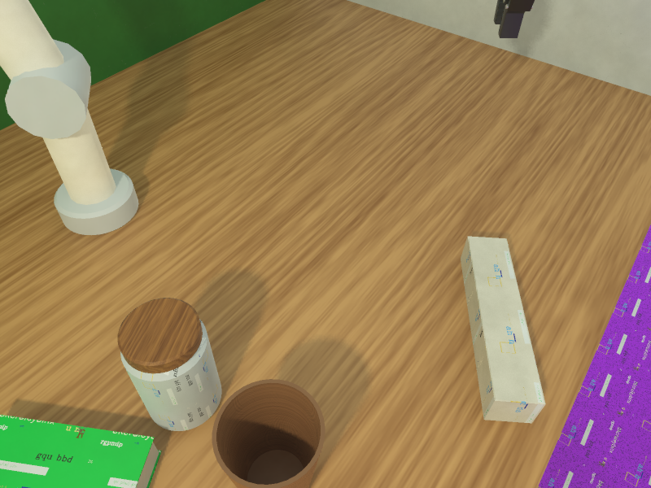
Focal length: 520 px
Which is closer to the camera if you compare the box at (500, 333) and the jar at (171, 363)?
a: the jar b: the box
a

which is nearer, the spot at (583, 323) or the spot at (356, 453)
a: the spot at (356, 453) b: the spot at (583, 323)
a

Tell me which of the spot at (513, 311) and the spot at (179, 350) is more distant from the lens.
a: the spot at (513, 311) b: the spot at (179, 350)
a

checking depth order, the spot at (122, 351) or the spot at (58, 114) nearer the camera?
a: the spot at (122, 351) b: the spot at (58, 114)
a

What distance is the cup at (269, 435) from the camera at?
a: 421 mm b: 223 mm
a

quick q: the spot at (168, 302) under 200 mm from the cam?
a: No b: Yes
a

